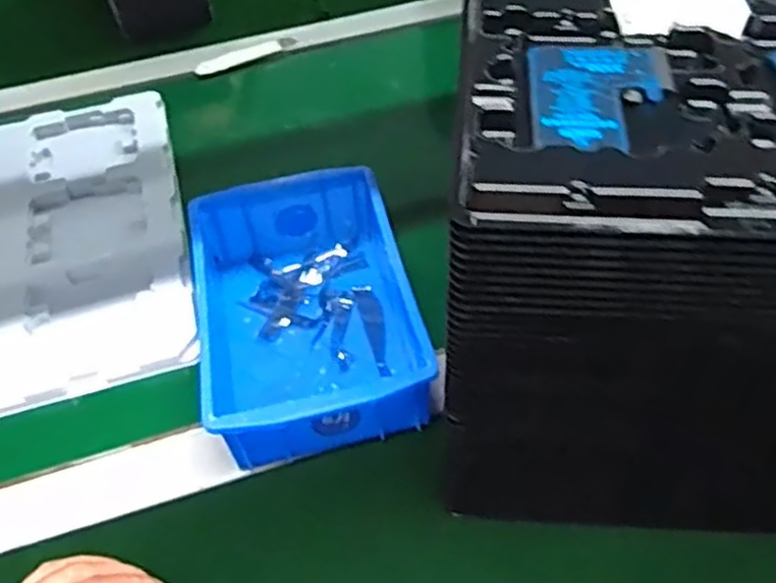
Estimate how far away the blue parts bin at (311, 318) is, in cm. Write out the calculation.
Opposite edges: (273, 179), (334, 450)
Real span ≈ 18.4 cm
Span in the image = √((334 − 273)² + (450 − 179)²) = 278 px
Focal length ≈ 750 px
Distance = focal length × real span / span in the image = 750 × 18.4 / 278 = 49.6 cm
